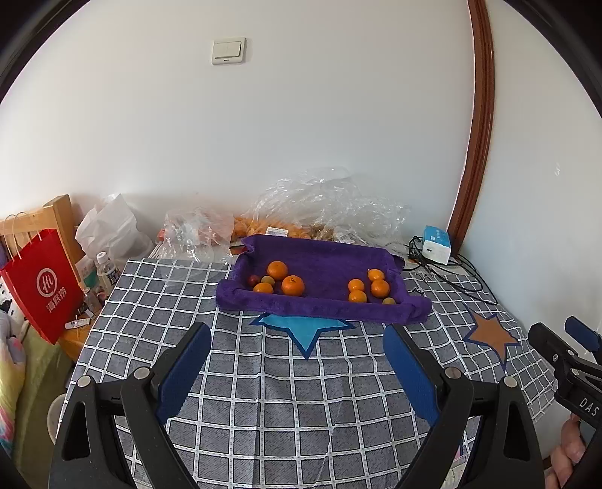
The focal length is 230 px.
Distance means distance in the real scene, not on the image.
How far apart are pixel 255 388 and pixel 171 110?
687 mm

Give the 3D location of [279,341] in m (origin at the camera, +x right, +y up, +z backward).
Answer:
(-0.028, -0.125, -0.347)

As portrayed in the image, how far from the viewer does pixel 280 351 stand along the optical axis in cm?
33.1

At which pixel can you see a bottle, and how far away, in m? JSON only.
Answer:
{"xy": [107, 266], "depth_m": 0.430}

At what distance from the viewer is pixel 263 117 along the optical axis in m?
0.520

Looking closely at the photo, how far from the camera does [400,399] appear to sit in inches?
10.37

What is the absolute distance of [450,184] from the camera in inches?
25.26

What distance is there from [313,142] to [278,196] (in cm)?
17.8

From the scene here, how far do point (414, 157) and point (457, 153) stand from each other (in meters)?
0.188

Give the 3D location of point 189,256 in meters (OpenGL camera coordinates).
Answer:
(-0.239, 0.011, -0.475)

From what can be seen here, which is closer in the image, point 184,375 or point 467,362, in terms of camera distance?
point 184,375

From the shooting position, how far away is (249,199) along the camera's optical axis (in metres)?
0.638

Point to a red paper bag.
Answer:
(41, 278)

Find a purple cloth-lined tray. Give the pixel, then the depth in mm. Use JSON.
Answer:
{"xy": [324, 259], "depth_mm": 540}

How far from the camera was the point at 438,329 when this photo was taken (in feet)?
1.238

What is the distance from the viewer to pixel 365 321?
396 mm

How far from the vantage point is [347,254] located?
1.810 feet

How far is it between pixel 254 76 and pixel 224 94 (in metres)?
0.092

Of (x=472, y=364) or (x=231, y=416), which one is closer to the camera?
(x=231, y=416)

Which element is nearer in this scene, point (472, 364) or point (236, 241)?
point (472, 364)
